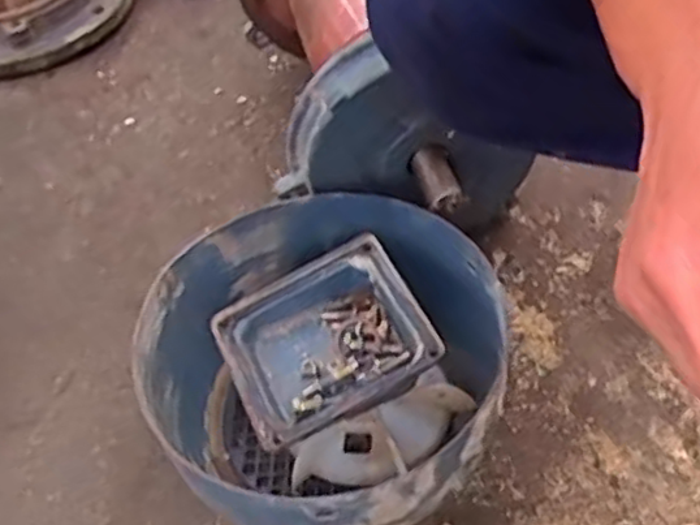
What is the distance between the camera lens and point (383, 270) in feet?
1.75

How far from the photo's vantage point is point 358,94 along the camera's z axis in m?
0.52

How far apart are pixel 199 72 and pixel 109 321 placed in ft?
0.98

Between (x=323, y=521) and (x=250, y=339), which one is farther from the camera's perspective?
(x=250, y=339)

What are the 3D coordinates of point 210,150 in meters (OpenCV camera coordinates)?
(-0.121, -0.097, 0.742)

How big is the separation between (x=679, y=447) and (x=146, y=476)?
0.35 meters

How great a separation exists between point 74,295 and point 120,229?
0.228 feet

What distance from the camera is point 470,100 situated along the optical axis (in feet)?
1.18

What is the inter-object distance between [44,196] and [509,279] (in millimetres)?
404

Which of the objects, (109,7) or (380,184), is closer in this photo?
(380,184)

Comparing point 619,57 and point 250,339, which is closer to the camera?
point 619,57

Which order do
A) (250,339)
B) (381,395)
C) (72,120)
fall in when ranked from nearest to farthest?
(381,395)
(250,339)
(72,120)

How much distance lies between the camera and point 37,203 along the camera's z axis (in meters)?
0.73

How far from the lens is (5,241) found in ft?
2.31

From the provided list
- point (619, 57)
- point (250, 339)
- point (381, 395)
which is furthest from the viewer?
point (250, 339)

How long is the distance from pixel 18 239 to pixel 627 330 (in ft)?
1.61

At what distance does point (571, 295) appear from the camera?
0.60 m

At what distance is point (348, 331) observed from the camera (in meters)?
0.54

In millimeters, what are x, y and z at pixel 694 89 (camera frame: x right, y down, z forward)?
(90, -45, 208)

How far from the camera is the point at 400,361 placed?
0.52 metres

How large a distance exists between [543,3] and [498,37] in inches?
0.86

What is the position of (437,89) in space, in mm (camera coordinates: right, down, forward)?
(39, -75, 357)

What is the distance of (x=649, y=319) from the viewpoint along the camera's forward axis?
20.8cm
